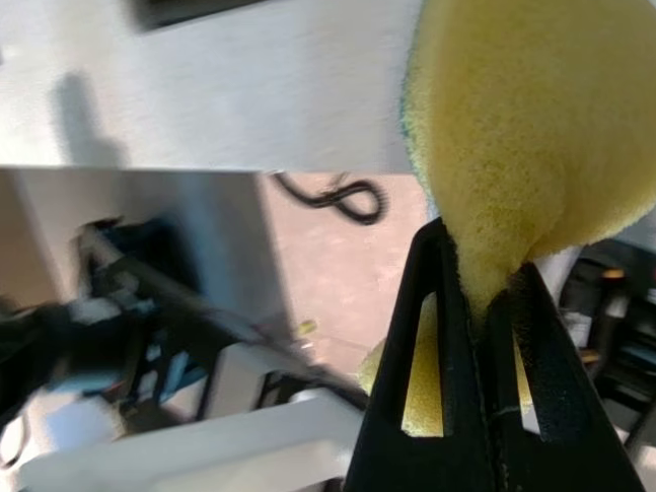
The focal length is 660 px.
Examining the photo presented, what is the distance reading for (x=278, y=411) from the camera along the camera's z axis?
0.474m

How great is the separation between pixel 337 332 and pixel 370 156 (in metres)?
1.522

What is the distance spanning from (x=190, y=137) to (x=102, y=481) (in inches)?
9.79

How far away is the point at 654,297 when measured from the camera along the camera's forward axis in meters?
0.952

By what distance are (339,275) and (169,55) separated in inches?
52.51

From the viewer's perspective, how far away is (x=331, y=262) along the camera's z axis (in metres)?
1.805

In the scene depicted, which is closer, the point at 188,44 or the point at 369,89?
the point at 369,89

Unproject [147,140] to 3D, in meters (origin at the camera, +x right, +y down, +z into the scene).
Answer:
(-0.145, -0.085, 0.555)

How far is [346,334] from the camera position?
1833 millimetres

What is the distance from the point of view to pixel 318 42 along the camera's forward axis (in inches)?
14.21

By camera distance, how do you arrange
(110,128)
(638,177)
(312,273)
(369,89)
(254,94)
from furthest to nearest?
(312,273) → (110,128) → (254,94) → (369,89) → (638,177)

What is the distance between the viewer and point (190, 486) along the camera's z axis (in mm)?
381

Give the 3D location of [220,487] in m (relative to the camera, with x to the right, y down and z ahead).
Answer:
(-0.064, 0.145, 0.398)

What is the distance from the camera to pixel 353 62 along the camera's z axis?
0.348 meters

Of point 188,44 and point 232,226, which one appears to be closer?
point 188,44

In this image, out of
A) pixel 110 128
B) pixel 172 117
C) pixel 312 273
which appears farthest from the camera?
pixel 312 273

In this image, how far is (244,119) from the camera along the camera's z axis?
43.3 cm

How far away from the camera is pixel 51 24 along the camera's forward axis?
620 mm

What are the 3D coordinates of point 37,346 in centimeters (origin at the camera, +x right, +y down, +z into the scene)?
(-26.4, 9.2, 62.9)

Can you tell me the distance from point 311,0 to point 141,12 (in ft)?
0.704

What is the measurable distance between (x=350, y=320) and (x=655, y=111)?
170.6 centimetres

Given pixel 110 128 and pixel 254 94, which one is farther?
pixel 110 128

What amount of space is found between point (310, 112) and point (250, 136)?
64 millimetres
